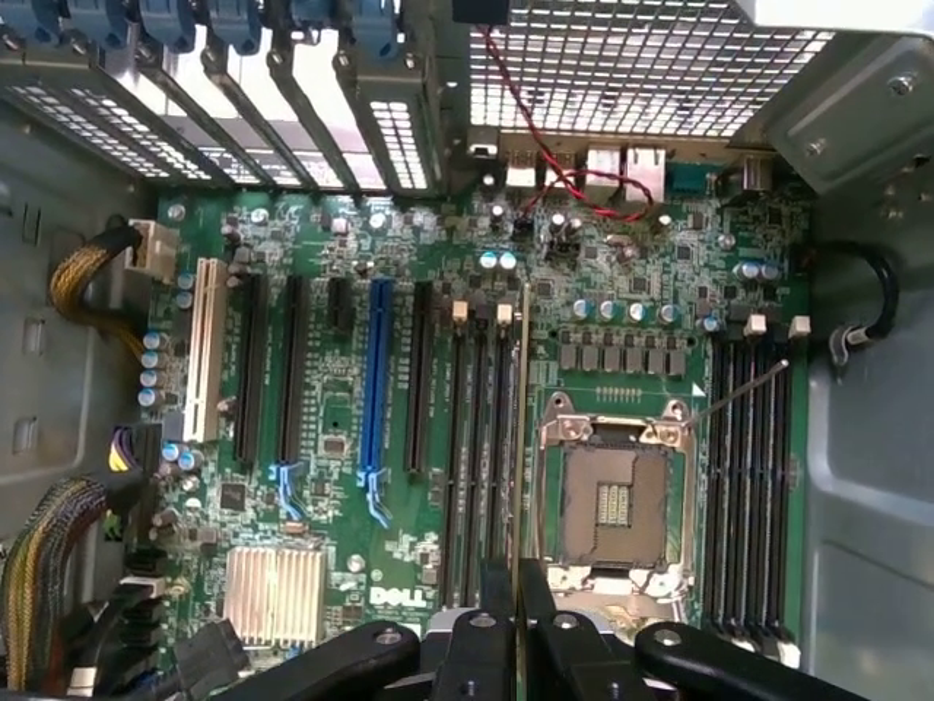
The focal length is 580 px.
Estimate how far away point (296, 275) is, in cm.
27.7
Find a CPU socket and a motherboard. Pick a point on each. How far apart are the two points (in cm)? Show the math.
CPU socket: pixel (613, 504), depth ≈ 27.4 cm
Motherboard: pixel (367, 484), depth ≈ 26.3 cm
Offset across the image ≈ 11.6 cm
Depth offset = 27.4 - 26.3 = 1.1 cm
Total distance = √(offset across the image² + depth offset²) = √(11.6² + 1.1²) = 11.7 cm
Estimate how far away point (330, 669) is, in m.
0.08
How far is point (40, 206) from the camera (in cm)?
22.1
